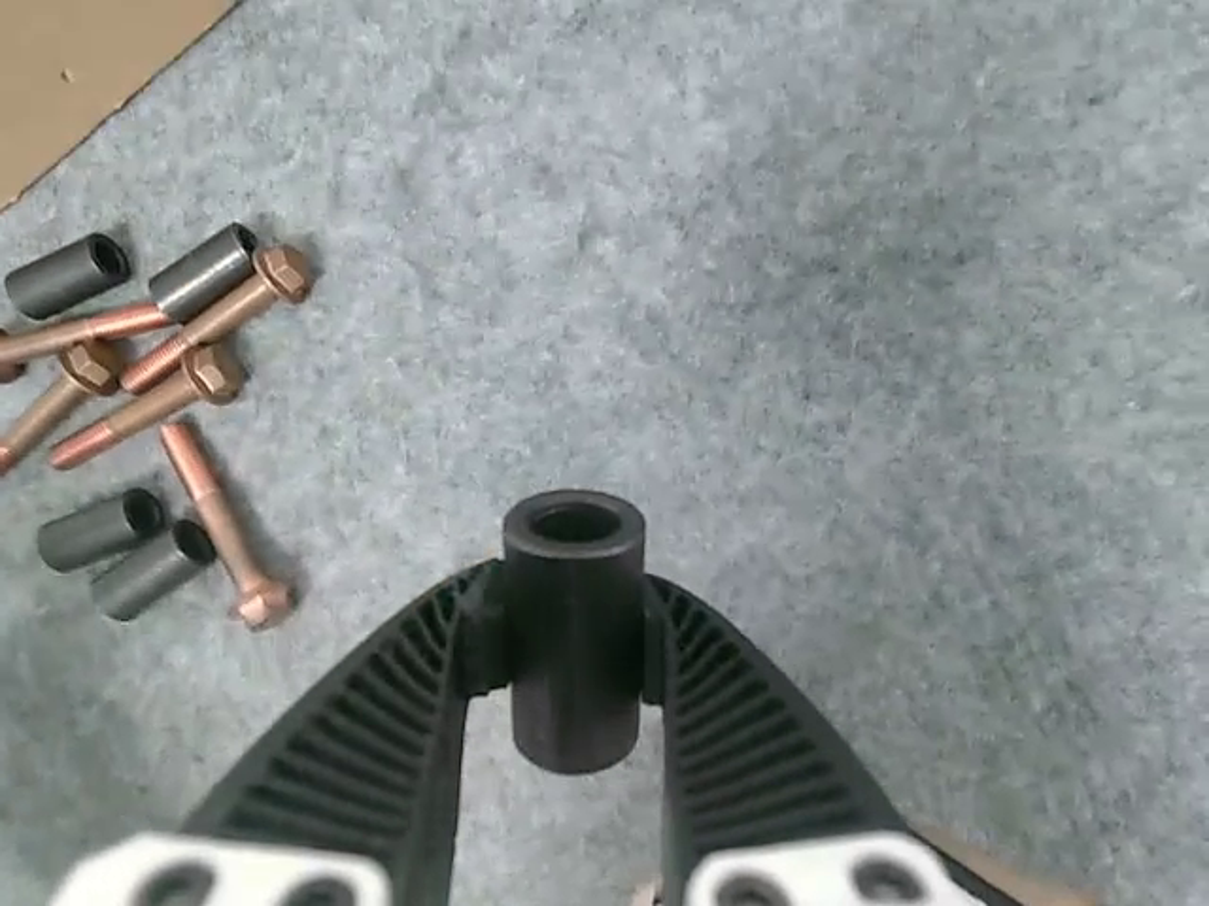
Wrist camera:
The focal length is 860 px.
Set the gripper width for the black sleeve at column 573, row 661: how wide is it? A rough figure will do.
roughly 0.02 meters
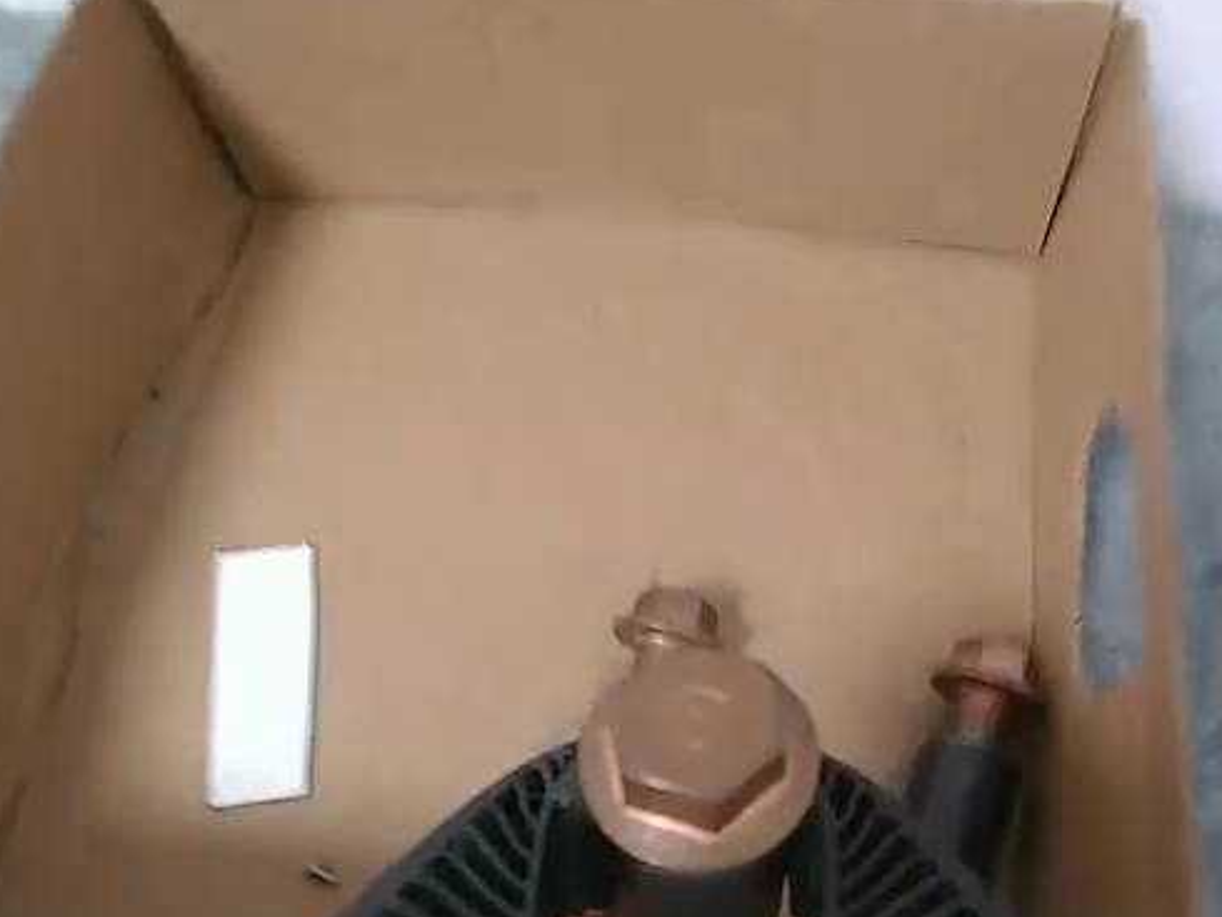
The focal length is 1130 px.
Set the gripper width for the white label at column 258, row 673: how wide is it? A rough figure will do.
roughly 0.02 meters
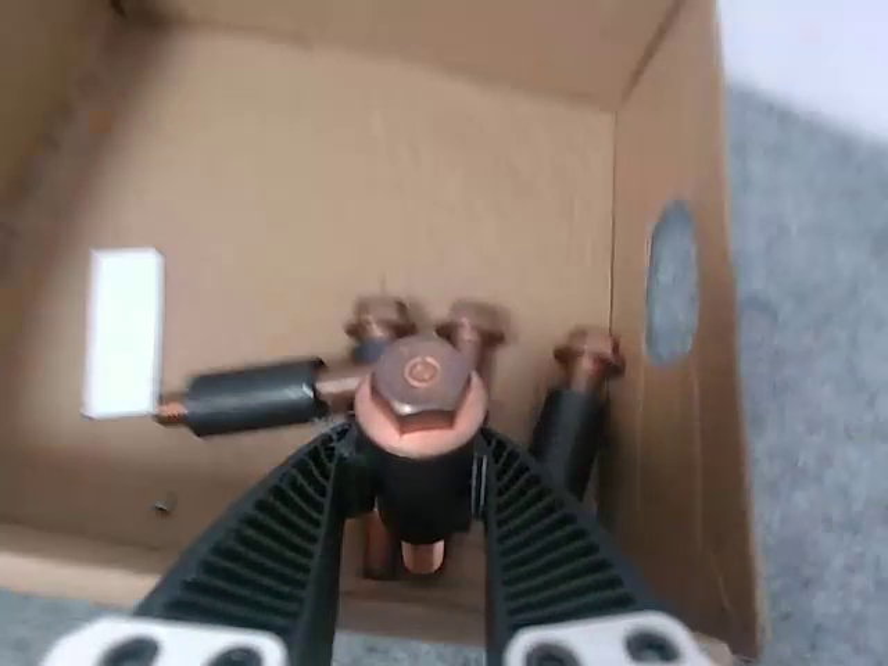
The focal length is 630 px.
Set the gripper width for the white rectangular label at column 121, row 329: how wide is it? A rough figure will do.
roughly 0.02 meters
